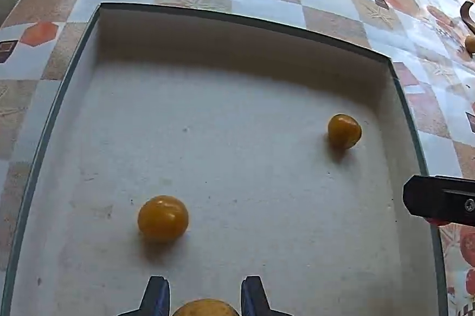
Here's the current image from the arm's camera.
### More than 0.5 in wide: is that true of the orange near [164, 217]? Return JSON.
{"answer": true}

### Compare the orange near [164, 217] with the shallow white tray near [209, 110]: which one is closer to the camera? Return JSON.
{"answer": "orange"}

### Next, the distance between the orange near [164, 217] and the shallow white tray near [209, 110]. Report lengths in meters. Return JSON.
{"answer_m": 0.083}

